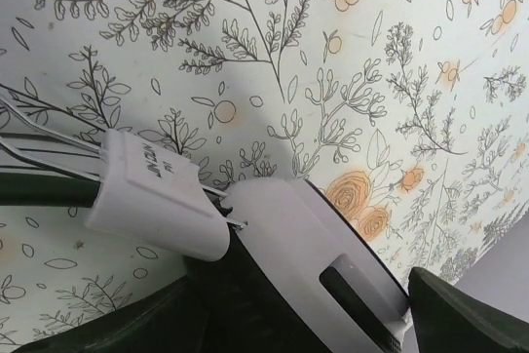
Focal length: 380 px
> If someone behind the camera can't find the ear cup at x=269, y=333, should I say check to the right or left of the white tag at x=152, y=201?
right
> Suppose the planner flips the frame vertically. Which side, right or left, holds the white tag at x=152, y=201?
left
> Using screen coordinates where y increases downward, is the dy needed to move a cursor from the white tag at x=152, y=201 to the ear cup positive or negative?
positive
